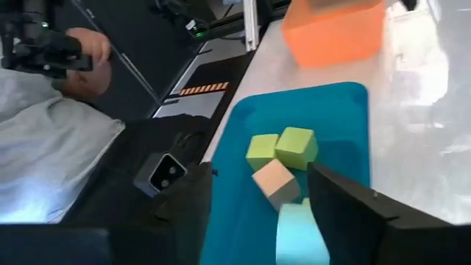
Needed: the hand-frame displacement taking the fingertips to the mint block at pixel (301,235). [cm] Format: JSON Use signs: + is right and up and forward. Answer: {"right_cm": 3.1, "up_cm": -5.7, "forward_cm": 2.0}
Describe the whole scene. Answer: A teal tray on a pale surface holds two green blocks and a tan or pinkish one, with a pale mint block between the dark gripper fingers at the bottom. An orange container sits beyond the tray. On the left are dark equipment and what looks like part of a person in light clothing.
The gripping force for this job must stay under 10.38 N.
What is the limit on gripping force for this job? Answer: The gripping force must stay under 10.38 N.
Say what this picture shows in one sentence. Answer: A gripper's view of small coloured blocks in a teal tray, with an orange container nearby on a pale surface.
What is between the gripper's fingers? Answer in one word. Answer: Block
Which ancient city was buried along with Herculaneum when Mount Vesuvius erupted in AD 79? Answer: Pompeii was buried by the eruption.
